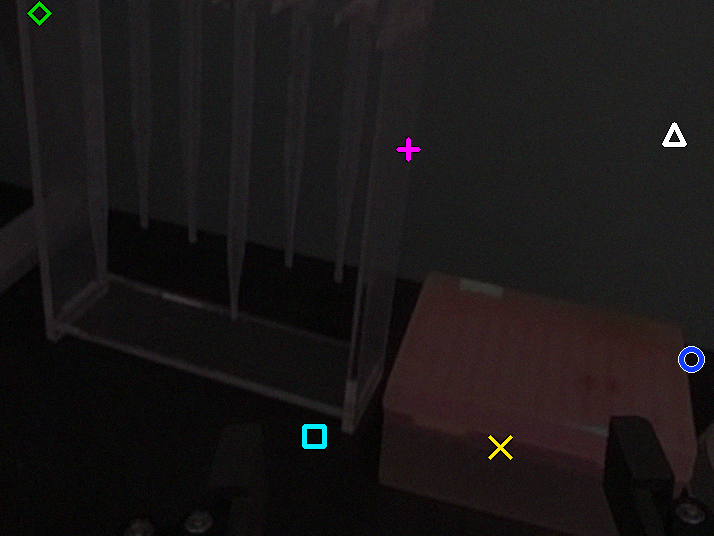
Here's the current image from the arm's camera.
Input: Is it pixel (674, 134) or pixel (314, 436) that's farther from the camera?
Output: Pixel (674, 134)
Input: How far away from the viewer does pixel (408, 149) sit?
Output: 0.34 metres
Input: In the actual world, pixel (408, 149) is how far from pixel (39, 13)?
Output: 0.15 metres
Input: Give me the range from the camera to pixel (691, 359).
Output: 0.44 metres
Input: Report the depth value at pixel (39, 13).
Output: 0.32 metres
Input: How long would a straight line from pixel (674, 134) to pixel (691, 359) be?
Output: 0.32 metres
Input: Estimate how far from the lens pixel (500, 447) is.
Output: 0.33 metres
